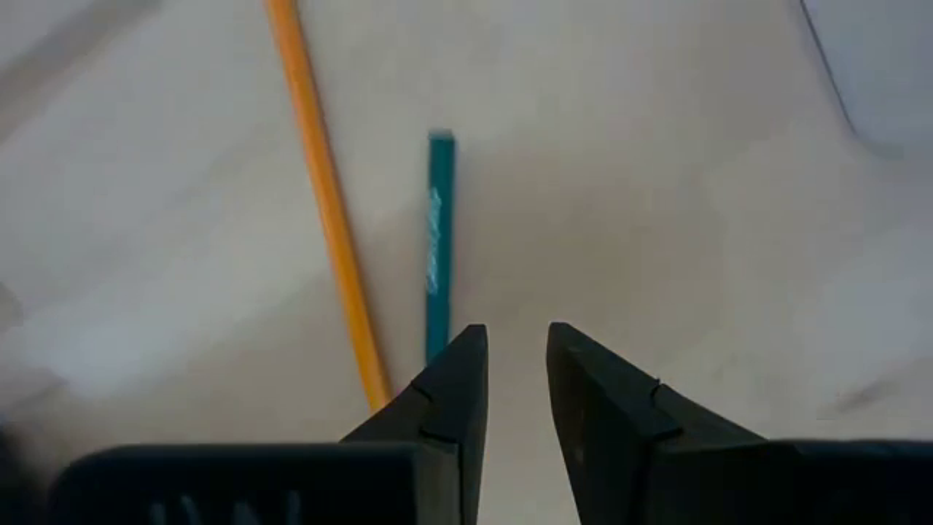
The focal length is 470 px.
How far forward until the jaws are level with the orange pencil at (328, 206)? Estimated 5 cm.
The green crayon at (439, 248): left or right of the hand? I'd say left.
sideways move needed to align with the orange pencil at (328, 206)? 6 cm left, more or less.
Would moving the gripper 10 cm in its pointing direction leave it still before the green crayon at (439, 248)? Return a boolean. false
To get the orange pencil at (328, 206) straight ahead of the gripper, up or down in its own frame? Go up.
